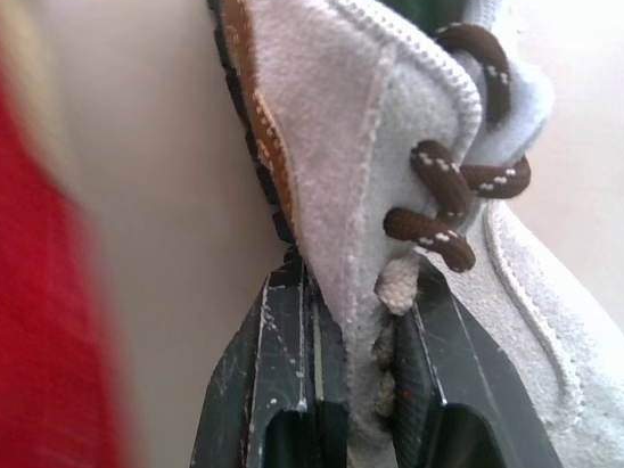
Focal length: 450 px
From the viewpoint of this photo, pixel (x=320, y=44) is 0.06 m away.
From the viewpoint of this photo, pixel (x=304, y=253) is 0.07 m away.
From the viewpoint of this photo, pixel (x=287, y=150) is 0.07 m away.
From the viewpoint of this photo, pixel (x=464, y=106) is 0.06 m away.
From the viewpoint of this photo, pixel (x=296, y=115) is 0.07 m away.
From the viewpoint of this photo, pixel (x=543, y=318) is 0.09 m away.
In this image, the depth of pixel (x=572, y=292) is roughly 0.09 m.
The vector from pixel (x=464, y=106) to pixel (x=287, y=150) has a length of 0.03 m.
